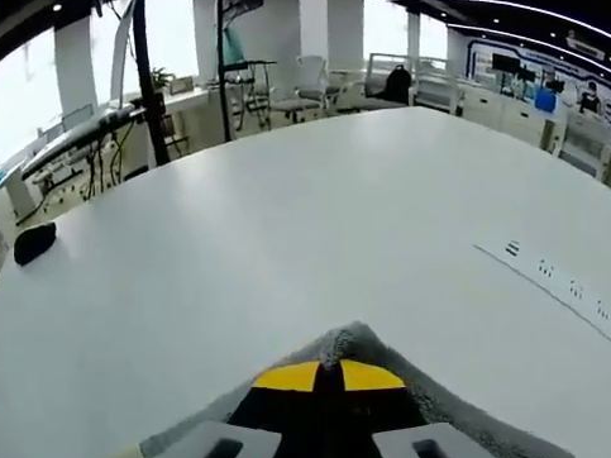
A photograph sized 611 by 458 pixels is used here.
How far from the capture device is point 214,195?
314 millimetres

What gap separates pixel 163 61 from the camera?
316.9cm

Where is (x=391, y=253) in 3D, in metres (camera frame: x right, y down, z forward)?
(0.071, 0.020, 0.212)

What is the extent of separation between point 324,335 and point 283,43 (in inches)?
198.13

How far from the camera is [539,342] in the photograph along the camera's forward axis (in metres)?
0.123

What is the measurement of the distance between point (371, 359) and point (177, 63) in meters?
4.709

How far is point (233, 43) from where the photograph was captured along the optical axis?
1291 millimetres

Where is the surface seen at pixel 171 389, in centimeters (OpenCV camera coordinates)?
(-8.3, 9.5, 12.5)

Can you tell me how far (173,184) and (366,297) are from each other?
1.041 ft

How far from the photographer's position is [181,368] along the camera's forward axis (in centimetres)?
13.7

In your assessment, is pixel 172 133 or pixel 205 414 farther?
pixel 172 133

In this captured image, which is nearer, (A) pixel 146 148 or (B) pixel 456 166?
(B) pixel 456 166

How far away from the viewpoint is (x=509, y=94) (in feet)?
12.217

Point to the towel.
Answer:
[497,447]

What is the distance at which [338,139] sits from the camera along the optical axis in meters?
0.462

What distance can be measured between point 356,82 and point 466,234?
9.730 ft

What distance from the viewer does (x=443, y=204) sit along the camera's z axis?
0.271 meters

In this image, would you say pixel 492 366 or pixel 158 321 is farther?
pixel 158 321
